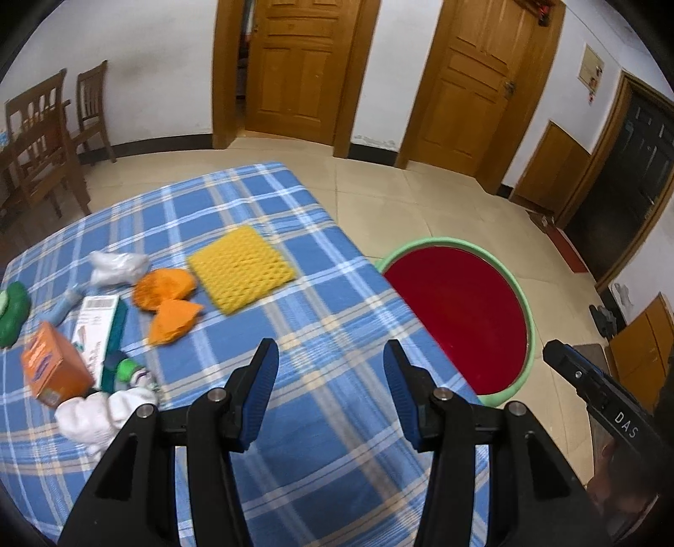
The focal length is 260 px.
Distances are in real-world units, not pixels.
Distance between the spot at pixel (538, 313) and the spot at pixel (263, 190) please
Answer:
1413 millimetres.
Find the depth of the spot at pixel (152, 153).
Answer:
1511 millimetres.
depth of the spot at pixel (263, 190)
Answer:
329 millimetres.
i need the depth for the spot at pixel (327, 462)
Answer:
144 millimetres.
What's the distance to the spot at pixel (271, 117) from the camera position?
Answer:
1721 millimetres.
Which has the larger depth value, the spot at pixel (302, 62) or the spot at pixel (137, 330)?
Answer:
The spot at pixel (302, 62).
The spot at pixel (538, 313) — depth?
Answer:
1047 millimetres.
